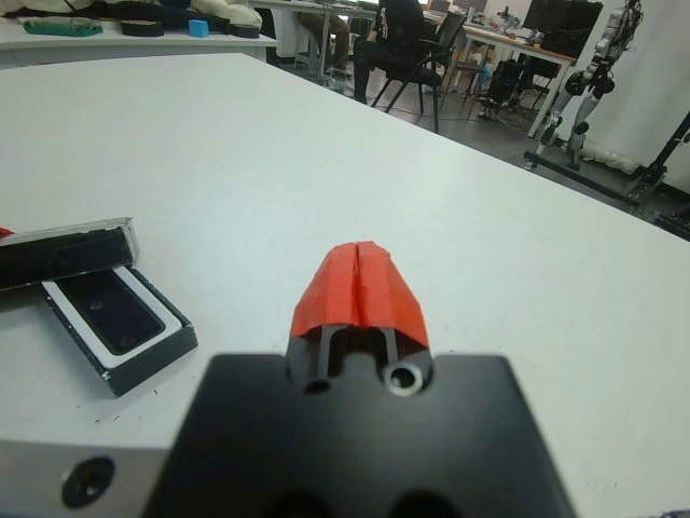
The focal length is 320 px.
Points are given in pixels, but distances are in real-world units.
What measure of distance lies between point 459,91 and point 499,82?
53.6 cm

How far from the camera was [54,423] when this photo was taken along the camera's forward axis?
6.32 inches

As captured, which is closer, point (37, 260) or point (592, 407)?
point (37, 260)

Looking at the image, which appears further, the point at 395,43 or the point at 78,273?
the point at 395,43

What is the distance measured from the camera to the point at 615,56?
2.533 meters

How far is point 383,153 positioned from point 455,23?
334.3cm

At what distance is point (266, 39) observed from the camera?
3.737ft

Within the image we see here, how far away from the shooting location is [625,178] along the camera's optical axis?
118.82 inches

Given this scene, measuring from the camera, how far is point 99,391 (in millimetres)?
176

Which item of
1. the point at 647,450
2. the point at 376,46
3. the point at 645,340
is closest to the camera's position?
the point at 647,450

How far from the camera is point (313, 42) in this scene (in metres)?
4.264

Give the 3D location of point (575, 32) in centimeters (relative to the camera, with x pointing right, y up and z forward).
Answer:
(230.5, 257.6, 328.5)

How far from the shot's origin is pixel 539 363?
240 millimetres

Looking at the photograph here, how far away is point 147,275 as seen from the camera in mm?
244

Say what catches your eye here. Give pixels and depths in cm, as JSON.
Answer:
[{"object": "person", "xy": [398, 30], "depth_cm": 282.2}]

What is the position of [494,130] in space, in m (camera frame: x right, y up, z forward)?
(1.529, 1.636, 3.526)

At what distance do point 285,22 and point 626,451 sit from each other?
503.1 centimetres

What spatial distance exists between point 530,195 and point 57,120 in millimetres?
659
